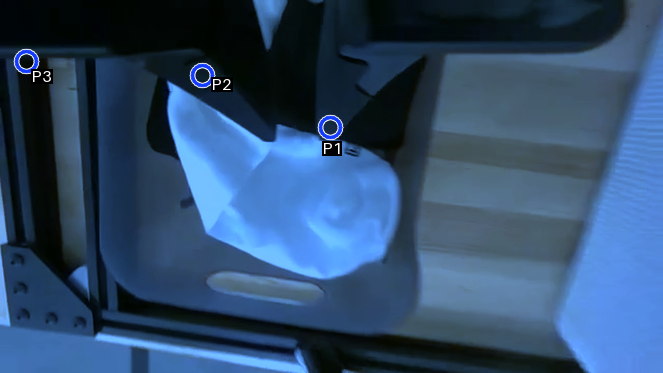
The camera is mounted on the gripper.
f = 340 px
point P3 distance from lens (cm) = 18.4
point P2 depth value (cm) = 6.3
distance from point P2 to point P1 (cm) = 3.8
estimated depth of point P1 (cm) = 9.2
